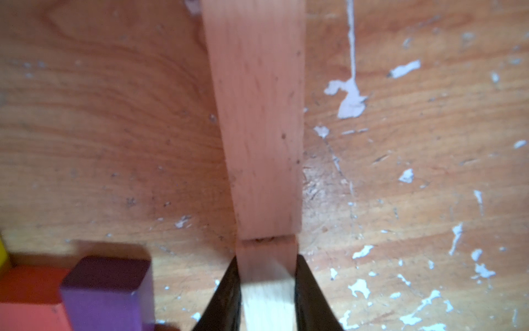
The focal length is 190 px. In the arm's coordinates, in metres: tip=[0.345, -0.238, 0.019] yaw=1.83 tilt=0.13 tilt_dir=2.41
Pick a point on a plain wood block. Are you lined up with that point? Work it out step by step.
Plain wood block: at (267, 298)
Spot straight below the gripper: (267, 264)
Offset right in the image ~ -0.002 m
Offset up in the image ~ 0.001 m
Image right, in the arm's axes = (cos(yaw), sin(yaw)) = (cos(1.83), sin(1.83)) = (-0.256, 0.967)
Image up, in the arm's axes = (-sin(yaw), cos(yaw)) = (-0.967, -0.256)
Move = offset right * image right + offset up * image up = -0.002 * (-0.256, 0.967) + 0.001 * (-0.967, -0.256) = (0.000, -0.002) m
Goal = tip + move = (0.345, -0.238) + (0.000, -0.002) = (0.345, -0.240) m
Length of the move = sqrt(0.000**2 + (-0.002)**2) = 0.002 m
Lined up (within 0.02 m)? 0.002 < 0.02, so yes
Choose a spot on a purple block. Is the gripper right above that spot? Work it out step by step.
Purple block: at (106, 289)
Spot straight below the gripper: (267, 264)
Offset right in the image ~ -0.069 m
Offset up in the image ~ 0.008 m (as if seen from straight overhead; perspective puts the point's pixel below the landing spot)
Image right, in the arm's axes = (cos(yaw), sin(yaw)) = (cos(1.83), sin(1.83)) = (-0.256, 0.967)
Image up, in the arm's axes = (-sin(yaw), cos(yaw)) = (-0.967, -0.256)
Move = offset right * image right + offset up * image up = -0.069 * (-0.256, 0.967) + 0.008 * (-0.967, -0.256) = (0.010, -0.069) m
Goal = tip + move = (0.345, -0.238) + (0.010, -0.069) = (0.355, -0.307) m
Length of the move = sqrt(0.010**2 + (-0.069)**2) = 0.070 m
Lined up (within 0.02 m)? 0.070 >= 0.02, so no
